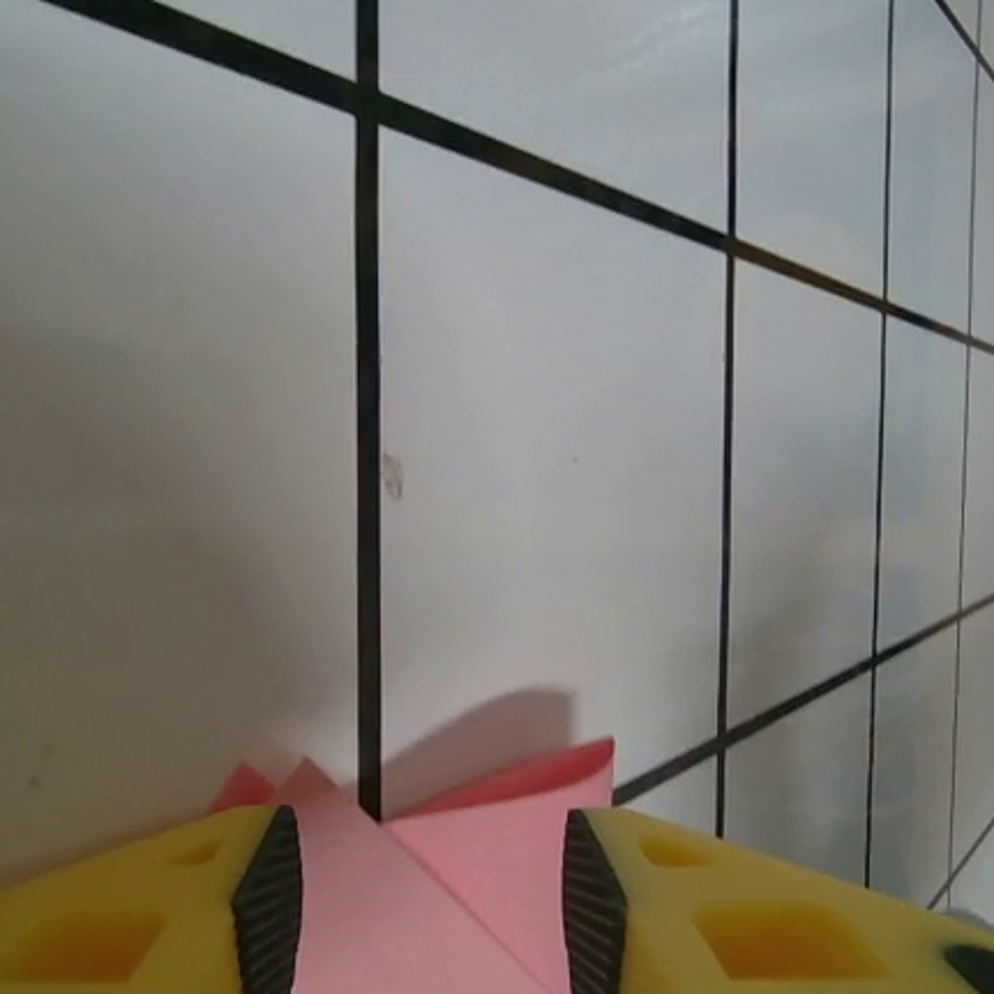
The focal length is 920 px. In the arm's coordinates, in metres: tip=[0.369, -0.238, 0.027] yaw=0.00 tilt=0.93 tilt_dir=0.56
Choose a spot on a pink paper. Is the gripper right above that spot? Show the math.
Pink paper: pixel (404, 981)
Spot straight below the gripper: (315, 808)
Offset right in the image ≈ 0.017 m
Offset up in the image ≈ -0.027 m
Image right, in the arm's axes = (cos(yaw), sin(yaw)) = (cos(0.00), sin(0.00)) = (1.000, 0.000)
Image up, in the arm's axes = (-sin(yaw), cos(yaw)) = (0.000, 1.000)
Move = offset right × image right + offset up × image up = 0.017 × (1.000, 0.000) + (-0.027) × (0.000, 1.000) = (0.017, -0.027) m
New position = tip + move = (0.369, -0.238) + (0.017, -0.027) = (0.386, -0.265) m
Distance to move = √(0.017² + (-0.027)²) = 0.032 m
Lined up (within 0.02 m)? 0.032 ≥ 0.02, so no
